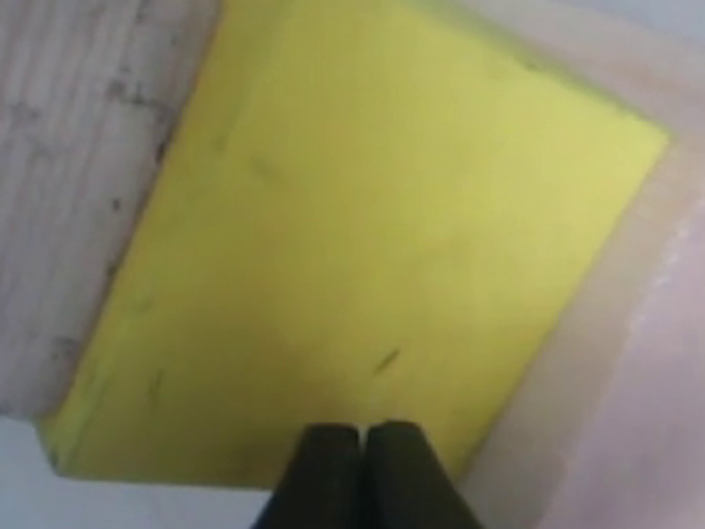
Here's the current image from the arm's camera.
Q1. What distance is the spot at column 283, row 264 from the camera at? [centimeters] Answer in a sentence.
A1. Seen from the camera, the spot at column 283, row 264 lies at a depth of 10.6 cm.

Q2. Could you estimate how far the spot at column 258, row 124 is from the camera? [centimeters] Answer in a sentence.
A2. The distance from the camera to the spot at column 258, row 124 is 9.7 cm.

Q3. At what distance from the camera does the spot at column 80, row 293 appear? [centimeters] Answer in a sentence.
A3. The depth of the spot at column 80, row 293 is 10.2 cm.

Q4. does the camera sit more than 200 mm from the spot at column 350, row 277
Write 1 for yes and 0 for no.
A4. 0

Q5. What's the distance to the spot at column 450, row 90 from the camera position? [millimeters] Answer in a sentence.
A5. In this image, the depth of the spot at column 450, row 90 is roughly 107 mm.

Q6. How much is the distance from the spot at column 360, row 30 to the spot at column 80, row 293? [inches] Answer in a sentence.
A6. The actual distance between the spot at column 360, row 30 and the spot at column 80, row 293 is close to 1.5 in.

